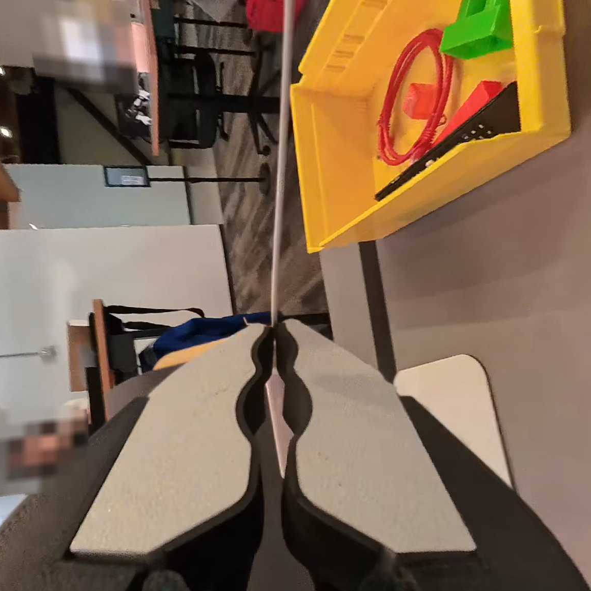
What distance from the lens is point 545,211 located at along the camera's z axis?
0.353 metres

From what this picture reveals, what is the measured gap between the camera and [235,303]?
16.396ft

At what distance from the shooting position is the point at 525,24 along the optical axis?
1.016 feet

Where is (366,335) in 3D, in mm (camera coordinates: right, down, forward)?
(104, 72, 625)

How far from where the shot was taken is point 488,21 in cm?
36.1

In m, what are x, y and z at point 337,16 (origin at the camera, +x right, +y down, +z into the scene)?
(0.038, -0.267, 0.470)

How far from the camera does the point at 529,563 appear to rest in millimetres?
57

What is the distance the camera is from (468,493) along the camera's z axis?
68 millimetres

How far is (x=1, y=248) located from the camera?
4379mm

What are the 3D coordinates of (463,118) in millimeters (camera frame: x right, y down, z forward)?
(145, -146, 403)

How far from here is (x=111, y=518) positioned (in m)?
0.061

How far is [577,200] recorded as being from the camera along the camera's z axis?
32.7 centimetres

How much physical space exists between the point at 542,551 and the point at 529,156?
0.357 m
